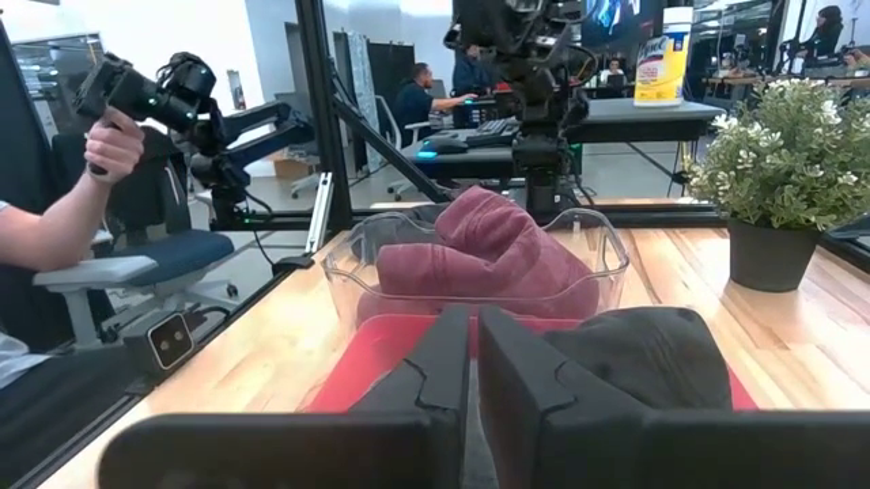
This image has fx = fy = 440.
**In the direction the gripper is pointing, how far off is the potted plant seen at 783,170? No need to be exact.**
31 centimetres.

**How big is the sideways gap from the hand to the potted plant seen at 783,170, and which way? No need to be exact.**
Right by 32 centimetres.

